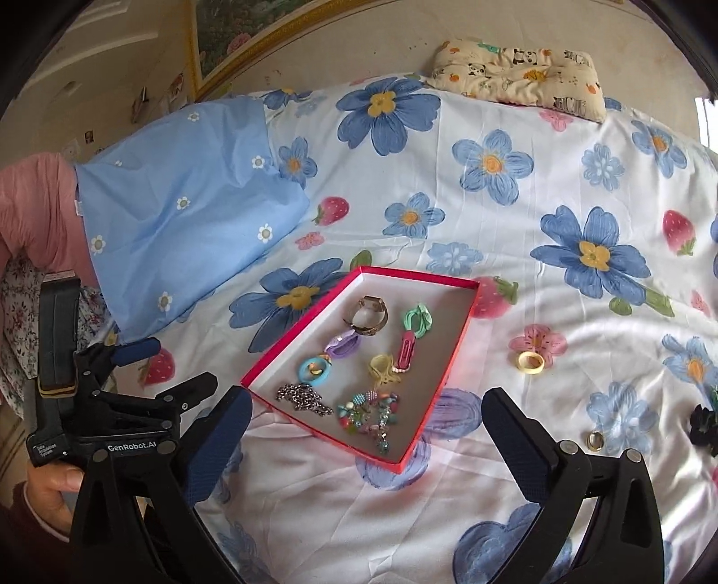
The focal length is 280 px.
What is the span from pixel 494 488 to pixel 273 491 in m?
0.20

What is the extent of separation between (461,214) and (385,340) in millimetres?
379

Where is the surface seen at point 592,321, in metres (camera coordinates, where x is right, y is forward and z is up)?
(0.336, 0.305, -0.021)

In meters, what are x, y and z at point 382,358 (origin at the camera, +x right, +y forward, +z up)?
(0.019, 0.290, -0.054)

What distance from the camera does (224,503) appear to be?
20.2cm

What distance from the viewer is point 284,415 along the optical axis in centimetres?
27.0

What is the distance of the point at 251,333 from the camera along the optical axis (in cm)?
45.6

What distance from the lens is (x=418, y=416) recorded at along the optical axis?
255mm

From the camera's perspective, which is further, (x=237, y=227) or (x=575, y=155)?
(x=237, y=227)

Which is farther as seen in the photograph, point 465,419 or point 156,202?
point 156,202

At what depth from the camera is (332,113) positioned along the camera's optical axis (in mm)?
614

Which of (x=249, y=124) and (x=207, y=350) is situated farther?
(x=249, y=124)

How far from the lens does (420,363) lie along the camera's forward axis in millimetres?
316

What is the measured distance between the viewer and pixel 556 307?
35.2 cm

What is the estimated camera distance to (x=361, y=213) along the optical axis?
689 millimetres

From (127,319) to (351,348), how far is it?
58.4 cm

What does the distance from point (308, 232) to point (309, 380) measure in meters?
0.50

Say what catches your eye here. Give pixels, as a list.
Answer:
- yellow ring (530, 361)
